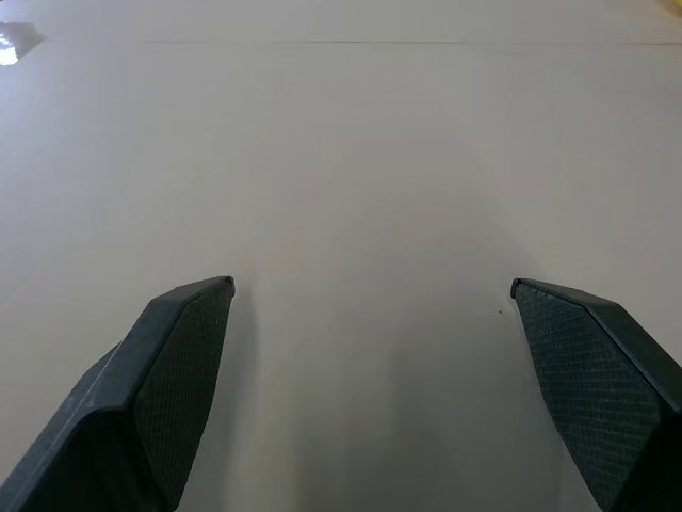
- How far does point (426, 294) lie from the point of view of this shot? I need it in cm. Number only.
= 11.1
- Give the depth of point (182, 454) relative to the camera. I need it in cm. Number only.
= 6.8
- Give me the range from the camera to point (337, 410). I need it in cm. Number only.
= 9.3
